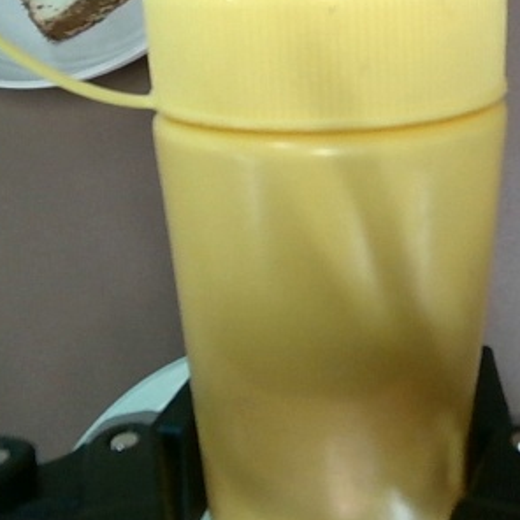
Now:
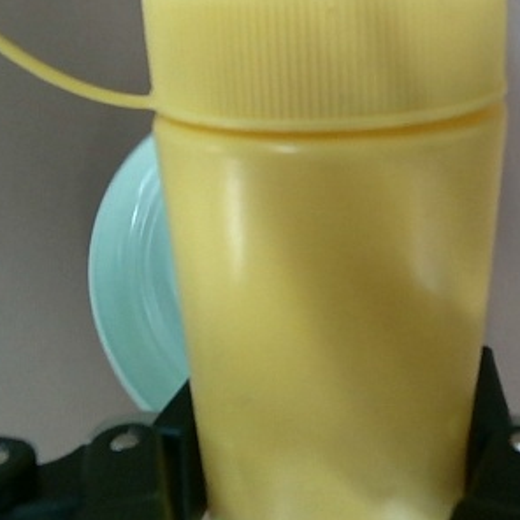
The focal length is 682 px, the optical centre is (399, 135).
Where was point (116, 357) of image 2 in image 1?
out of view
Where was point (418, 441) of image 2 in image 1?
moved
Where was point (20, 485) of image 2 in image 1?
on the gripper
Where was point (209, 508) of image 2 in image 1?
on the gripper
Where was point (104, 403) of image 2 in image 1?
out of view
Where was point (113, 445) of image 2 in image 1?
on the gripper
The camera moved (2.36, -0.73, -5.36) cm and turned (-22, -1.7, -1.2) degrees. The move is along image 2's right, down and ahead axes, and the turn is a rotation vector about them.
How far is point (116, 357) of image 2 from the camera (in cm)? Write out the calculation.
Same point in image 1: out of view, so can't triangulate
Depth ~ 35.9 cm
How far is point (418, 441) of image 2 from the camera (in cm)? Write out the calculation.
Same point in image 1: it moved, so can't triangulate
Depth ~ 10.7 cm
